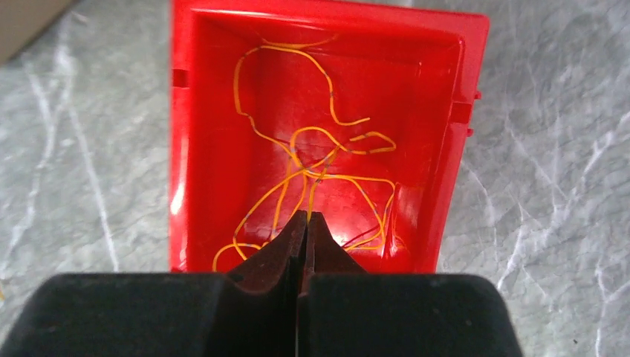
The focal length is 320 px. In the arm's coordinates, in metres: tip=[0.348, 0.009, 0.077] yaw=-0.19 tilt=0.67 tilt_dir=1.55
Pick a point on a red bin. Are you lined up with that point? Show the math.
Red bin: at (327, 30)
Spot straight below the gripper: (325, 184)
Gap right in the picture ≈ 0.009 m
Gap up in the picture ≈ 0.079 m
Picture right, in the arm's axes = (cos(yaw), sin(yaw)) = (cos(-0.19), sin(-0.19)) = (0.982, -0.189)
Picture up, in the arm's axes = (-sin(yaw), cos(yaw)) = (0.189, 0.982)
Move = gap right * picture right + gap up * picture up = 0.009 * (0.982, -0.189) + 0.079 * (0.189, 0.982) = (0.024, 0.076) m
Target = tip + move = (0.348, 0.009) + (0.024, 0.076) = (0.372, 0.085) m
Distance to move = sqrt(0.024^2 + 0.076^2) = 0.080 m
Lined up (within 0.02 m)? 0.080 >= 0.02, so no
